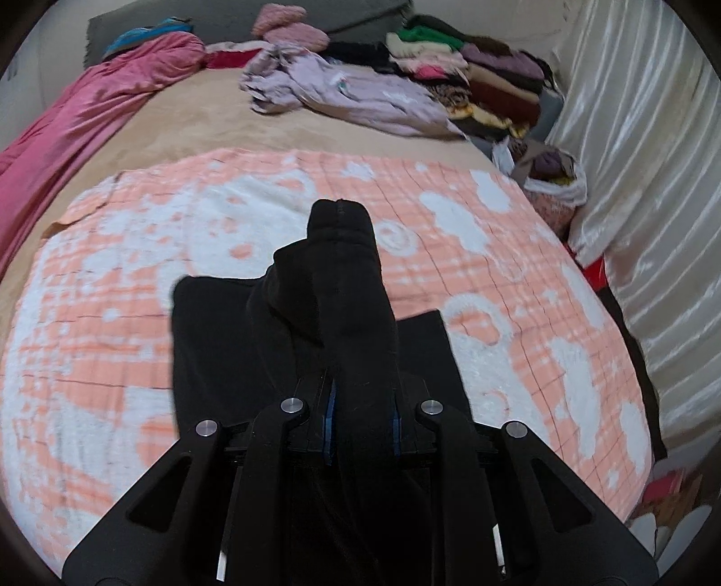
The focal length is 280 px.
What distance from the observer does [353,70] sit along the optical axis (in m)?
1.003

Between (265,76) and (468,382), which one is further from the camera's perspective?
(265,76)

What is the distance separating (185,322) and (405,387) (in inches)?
8.48

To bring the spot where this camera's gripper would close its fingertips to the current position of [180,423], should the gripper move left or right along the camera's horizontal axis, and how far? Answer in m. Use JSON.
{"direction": "left", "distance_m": 0.144}

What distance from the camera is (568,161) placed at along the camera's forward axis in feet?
3.407

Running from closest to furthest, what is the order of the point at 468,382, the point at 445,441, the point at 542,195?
the point at 445,441 → the point at 468,382 → the point at 542,195

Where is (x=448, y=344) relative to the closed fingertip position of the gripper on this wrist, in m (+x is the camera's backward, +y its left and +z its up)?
(-0.122, -0.084, -0.020)

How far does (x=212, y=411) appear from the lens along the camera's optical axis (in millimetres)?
173

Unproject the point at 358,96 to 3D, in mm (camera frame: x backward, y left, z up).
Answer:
(-623, 7, 516)

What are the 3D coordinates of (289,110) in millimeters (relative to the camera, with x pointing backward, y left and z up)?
(-571, 176, 439)

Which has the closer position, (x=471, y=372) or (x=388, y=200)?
(x=471, y=372)

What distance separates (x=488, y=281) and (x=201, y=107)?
2.662 ft

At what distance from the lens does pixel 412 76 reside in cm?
111.2

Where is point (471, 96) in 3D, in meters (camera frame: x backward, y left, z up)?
(-1.148, -0.599, 1.029)

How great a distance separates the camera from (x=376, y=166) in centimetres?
46.2

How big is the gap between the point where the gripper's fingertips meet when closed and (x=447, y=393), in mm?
130

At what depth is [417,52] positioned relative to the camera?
1035 millimetres

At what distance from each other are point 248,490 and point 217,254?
0.281 metres

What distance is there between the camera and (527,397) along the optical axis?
24.3 centimetres

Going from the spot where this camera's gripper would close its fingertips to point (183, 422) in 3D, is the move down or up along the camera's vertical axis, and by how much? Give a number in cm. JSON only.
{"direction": "down", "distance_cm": 7.3}

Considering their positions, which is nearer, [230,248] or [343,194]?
[230,248]

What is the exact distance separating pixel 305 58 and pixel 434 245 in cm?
74.3

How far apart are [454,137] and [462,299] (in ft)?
1.870

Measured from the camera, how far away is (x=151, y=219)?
289 millimetres

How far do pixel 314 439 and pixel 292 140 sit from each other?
532 millimetres

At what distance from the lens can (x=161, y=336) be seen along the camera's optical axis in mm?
209

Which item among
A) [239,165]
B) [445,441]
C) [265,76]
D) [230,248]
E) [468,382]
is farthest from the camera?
[265,76]
